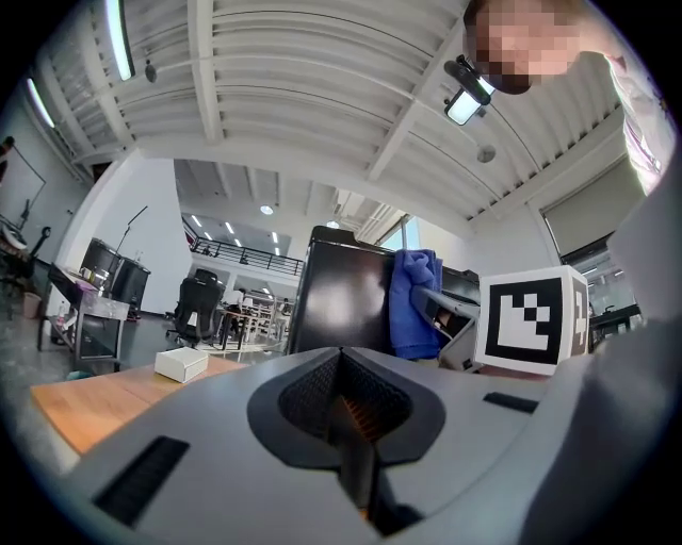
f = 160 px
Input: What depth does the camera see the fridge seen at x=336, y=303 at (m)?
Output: Approx. 0.21 meters
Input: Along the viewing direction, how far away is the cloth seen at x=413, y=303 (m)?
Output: Approx. 0.21 meters
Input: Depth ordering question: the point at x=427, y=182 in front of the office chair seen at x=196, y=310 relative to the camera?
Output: No
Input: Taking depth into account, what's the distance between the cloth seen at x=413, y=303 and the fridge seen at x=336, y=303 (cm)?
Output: Approx. 11 centimeters
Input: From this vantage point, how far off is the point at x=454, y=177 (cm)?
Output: Approx. 162 centimeters
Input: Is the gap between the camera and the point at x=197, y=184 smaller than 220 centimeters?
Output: No
